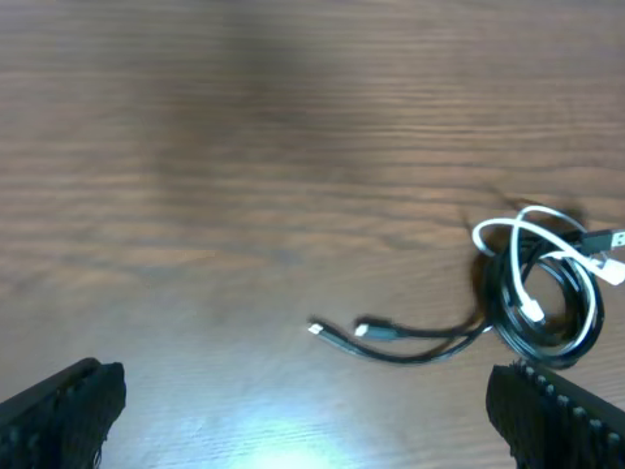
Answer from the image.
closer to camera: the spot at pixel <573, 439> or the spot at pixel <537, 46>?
spot at pixel <573, 439>

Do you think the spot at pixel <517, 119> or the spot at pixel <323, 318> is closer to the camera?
spot at pixel <323, 318>

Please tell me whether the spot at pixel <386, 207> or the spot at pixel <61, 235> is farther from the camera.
spot at pixel <386, 207>

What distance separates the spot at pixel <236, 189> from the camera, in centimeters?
28.7

